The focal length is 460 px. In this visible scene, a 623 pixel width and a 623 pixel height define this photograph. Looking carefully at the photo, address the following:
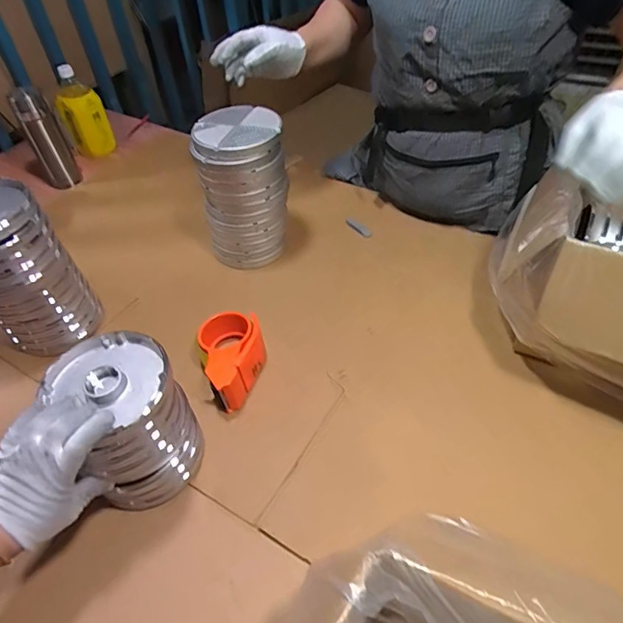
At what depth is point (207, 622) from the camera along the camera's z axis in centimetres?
47.5

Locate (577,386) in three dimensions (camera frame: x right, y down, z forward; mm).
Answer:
(352, 100, 613)

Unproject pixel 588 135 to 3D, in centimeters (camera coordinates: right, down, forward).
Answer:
(29.9, -18.9, 49.9)

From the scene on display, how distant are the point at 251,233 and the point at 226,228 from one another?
0.042m

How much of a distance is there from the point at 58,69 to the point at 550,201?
93.2 centimetres

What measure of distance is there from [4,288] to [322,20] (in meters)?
0.662

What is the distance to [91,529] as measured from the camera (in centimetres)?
53.3

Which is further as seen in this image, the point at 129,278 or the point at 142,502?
the point at 129,278

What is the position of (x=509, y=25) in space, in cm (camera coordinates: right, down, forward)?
(26.6, -38.5, 62.4)

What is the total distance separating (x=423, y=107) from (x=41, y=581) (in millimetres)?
827

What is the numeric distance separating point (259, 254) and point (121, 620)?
1.769ft

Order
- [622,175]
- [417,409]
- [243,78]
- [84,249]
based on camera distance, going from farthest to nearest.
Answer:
[84,249]
[243,78]
[417,409]
[622,175]

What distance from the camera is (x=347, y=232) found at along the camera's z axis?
86.2 cm

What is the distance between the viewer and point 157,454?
1.660 feet

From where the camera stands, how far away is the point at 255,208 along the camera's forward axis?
2.384 feet

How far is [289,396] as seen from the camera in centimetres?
63.9

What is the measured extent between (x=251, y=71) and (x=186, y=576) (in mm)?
697

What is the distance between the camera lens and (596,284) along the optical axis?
20.03 inches

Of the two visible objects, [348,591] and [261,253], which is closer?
[348,591]

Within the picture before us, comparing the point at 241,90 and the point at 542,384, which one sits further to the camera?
the point at 241,90

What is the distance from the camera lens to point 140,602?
489 mm

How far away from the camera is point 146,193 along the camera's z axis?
3.152ft

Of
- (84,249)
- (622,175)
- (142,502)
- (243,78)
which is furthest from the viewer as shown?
(84,249)
